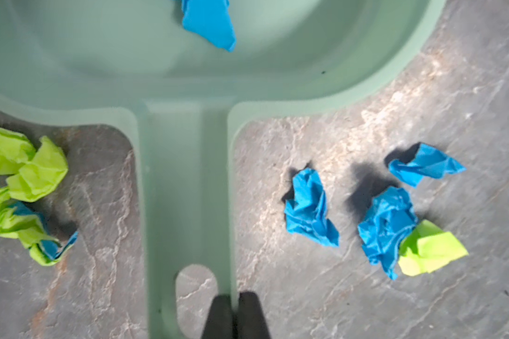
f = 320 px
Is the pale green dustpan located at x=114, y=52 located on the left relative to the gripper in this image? Yes.
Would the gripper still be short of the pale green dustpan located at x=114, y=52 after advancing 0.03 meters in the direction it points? Yes.
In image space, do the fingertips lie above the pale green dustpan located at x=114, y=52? No.
